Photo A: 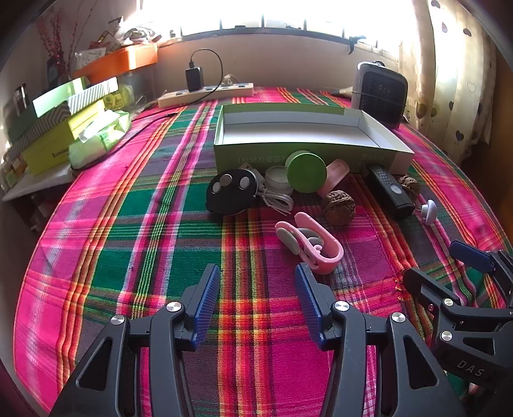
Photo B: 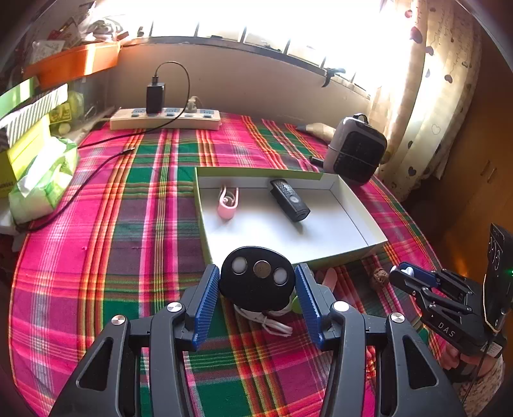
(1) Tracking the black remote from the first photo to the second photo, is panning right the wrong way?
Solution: yes
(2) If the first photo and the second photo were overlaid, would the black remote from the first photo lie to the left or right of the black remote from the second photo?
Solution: right
